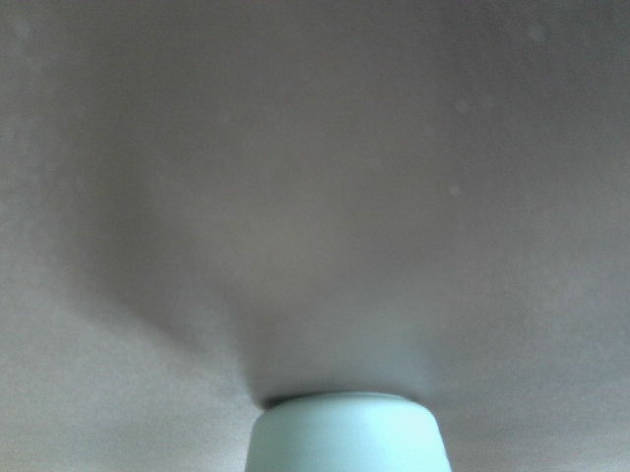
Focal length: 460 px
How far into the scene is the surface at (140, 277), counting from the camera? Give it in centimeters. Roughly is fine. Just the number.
7
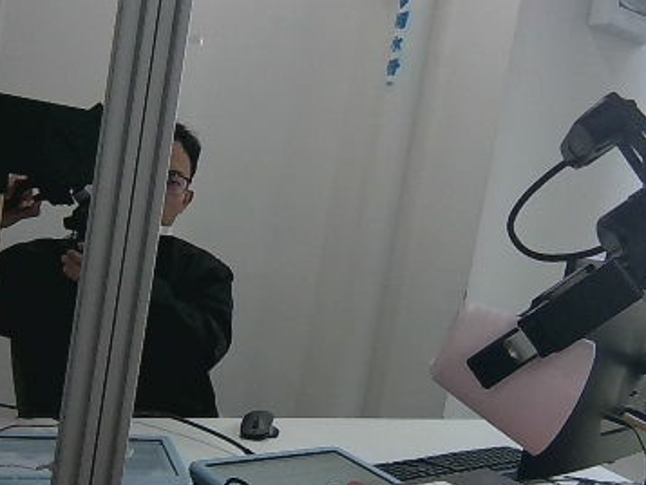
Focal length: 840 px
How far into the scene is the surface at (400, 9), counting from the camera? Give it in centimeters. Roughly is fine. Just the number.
273
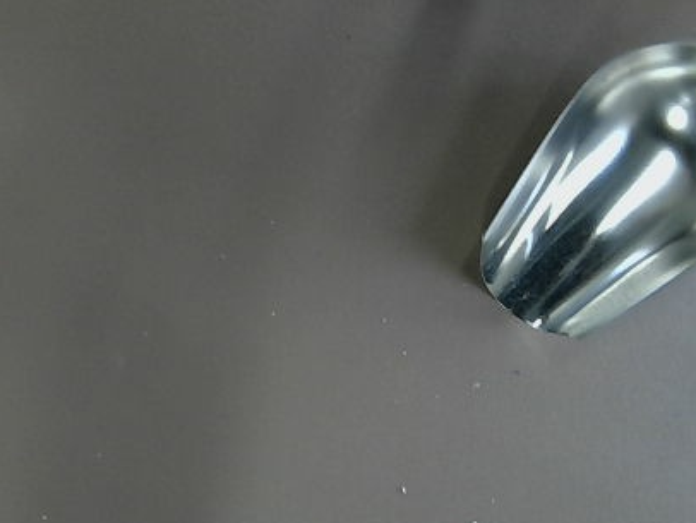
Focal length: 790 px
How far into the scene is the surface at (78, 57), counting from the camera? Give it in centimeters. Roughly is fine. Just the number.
38
